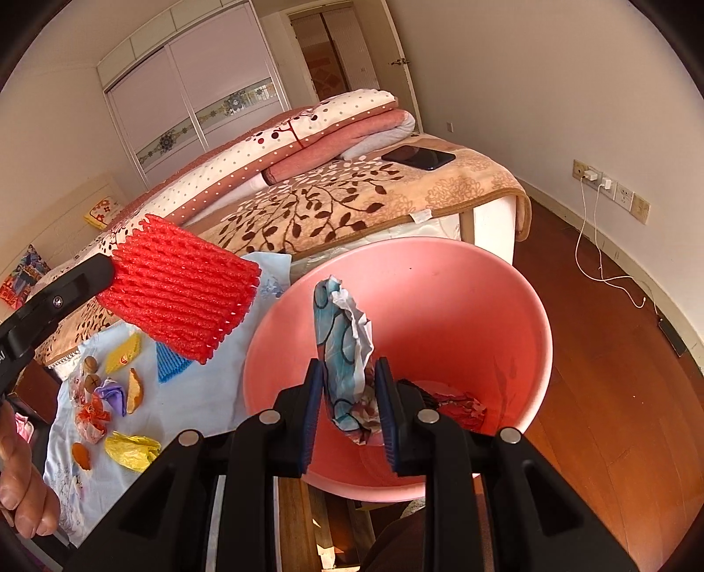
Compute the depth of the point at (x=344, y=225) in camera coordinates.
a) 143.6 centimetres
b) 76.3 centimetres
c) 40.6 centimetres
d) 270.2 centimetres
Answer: c) 40.6 centimetres
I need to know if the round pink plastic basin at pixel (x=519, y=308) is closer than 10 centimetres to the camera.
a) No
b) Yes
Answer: a) No
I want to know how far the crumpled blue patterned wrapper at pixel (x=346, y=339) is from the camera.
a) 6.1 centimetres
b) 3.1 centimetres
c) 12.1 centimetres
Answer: c) 12.1 centimetres
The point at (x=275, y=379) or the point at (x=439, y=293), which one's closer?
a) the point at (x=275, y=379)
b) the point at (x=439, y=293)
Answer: a) the point at (x=275, y=379)
